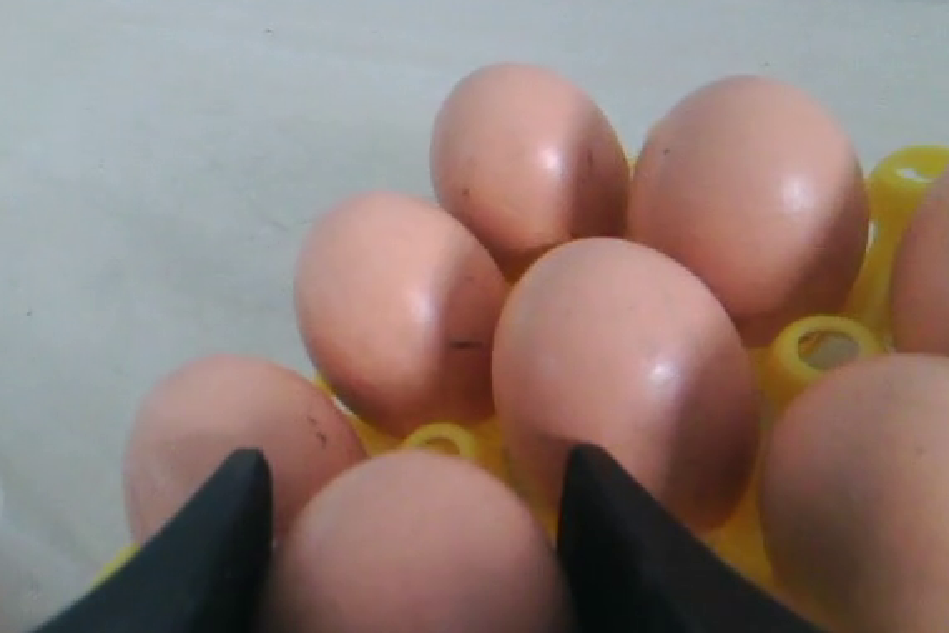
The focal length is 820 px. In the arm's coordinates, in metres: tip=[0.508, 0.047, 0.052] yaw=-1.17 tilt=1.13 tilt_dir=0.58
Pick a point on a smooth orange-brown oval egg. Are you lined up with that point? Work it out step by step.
Smooth orange-brown oval egg: pixel (411, 607)
Spot straight below the gripper: (419, 507)
Gap right in the picture ≈ 0.007 m
Gap up in the picture ≈ -0.024 m
Picture right, in the arm's axes = (cos(yaw), sin(yaw)) = (cos(-1.17), sin(-1.17)) = (0.390, -0.921)
Picture up, in the arm's axes = (-sin(yaw), cos(yaw)) = (0.921, 0.390)
Move = gap right × picture right + gap up × picture up = 0.007 × (0.390, -0.921) + (-0.024) × (0.921, 0.390) = (-0.019, -0.016) m
Goal = tip + move = (0.508, 0.047) + (-0.019, -0.016) = (0.489, 0.031) m
Length of the move = √((-0.019)² + (-0.016)²) = 0.025 m
Lined up (within 0.02 m)? 0.025 ≥ 0.02, so no
